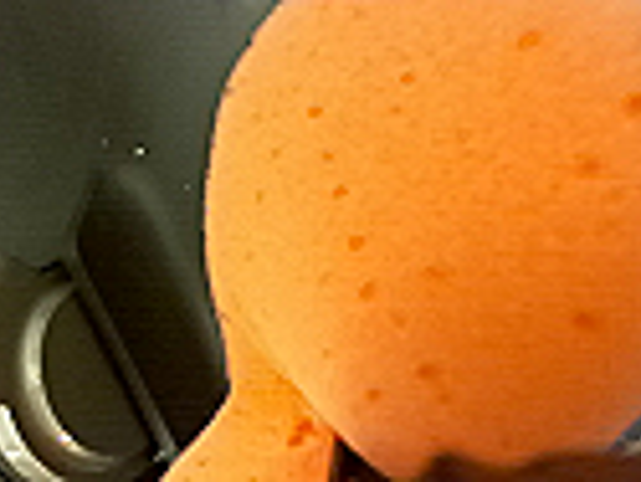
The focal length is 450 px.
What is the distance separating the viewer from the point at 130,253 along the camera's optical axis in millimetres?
261

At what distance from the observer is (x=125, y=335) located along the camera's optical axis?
24.4cm

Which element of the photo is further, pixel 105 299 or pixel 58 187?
pixel 58 187

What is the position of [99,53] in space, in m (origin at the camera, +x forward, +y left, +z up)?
(0.278, 0.139, 0.118)

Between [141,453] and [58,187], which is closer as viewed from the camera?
[141,453]

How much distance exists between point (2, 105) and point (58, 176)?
8.3cm

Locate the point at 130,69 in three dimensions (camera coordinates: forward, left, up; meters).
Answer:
(0.273, 0.117, 0.106)

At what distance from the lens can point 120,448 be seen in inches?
9.02

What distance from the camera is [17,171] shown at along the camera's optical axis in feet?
1.124

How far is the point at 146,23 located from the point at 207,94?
0.060 m

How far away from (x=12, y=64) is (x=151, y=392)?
282mm

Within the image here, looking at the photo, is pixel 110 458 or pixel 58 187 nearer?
pixel 110 458

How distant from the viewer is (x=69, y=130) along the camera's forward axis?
12.79 inches

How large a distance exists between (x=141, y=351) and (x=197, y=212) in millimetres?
87

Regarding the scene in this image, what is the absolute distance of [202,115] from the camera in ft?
0.865

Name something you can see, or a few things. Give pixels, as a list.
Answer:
- sponge (479,233)

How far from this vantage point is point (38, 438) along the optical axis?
20.7cm

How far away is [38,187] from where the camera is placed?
1.106ft
